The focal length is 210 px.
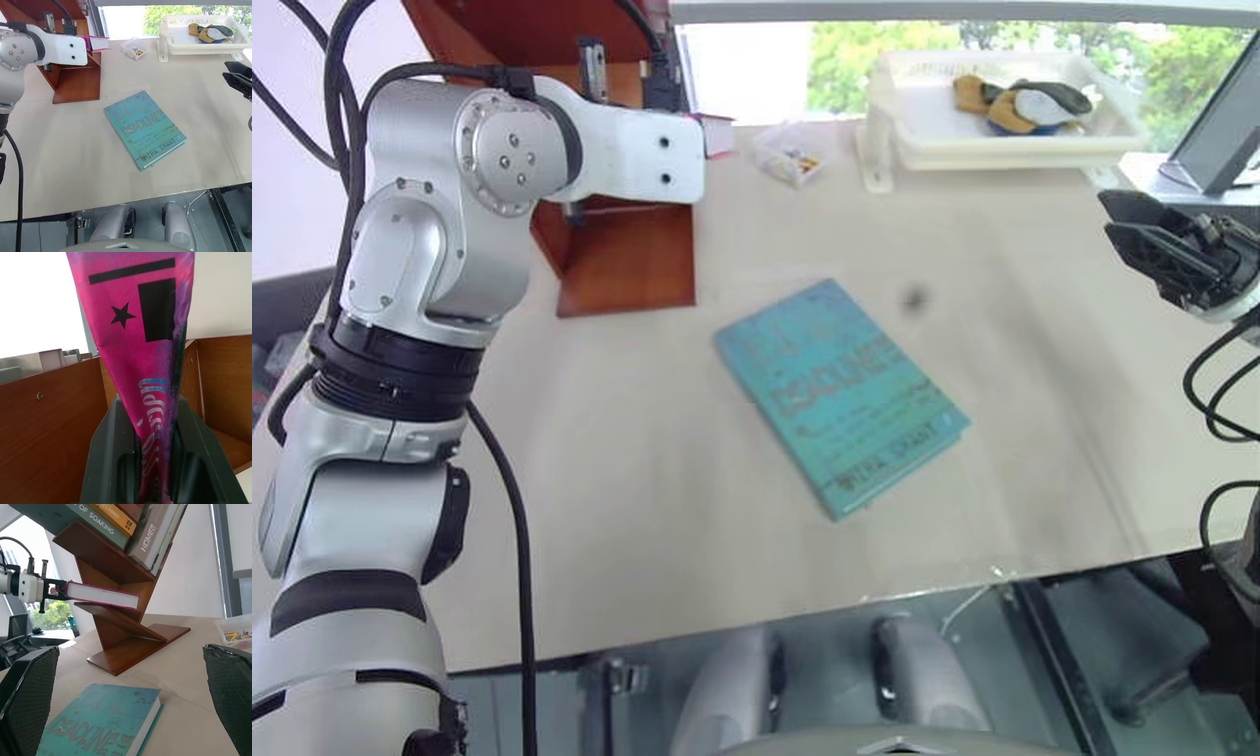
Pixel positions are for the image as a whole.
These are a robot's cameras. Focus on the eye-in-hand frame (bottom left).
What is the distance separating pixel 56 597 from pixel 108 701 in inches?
8.98

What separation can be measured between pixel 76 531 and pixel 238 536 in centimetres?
59.7

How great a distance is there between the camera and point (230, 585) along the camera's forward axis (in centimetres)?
77.0

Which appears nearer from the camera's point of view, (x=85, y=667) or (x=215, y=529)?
(x=85, y=667)

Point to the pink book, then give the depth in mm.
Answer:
[101, 594], 432 mm

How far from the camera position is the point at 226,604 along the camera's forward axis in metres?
0.795

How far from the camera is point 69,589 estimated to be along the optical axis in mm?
405

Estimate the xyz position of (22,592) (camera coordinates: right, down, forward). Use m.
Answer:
(-0.199, -0.071, 0.383)

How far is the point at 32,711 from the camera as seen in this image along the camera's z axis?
0.068 metres

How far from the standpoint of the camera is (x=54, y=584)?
1.364 feet

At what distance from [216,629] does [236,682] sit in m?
0.535

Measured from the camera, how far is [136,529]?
1.598ft

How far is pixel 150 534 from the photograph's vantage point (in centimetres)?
48.3

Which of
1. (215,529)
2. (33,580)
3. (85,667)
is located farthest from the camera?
(215,529)

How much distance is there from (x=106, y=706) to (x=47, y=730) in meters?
0.104

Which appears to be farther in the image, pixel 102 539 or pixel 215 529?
pixel 215 529

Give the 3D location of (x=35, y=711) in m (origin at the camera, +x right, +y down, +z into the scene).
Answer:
(-0.032, 0.029, 0.071)

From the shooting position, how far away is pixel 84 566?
0.591 metres
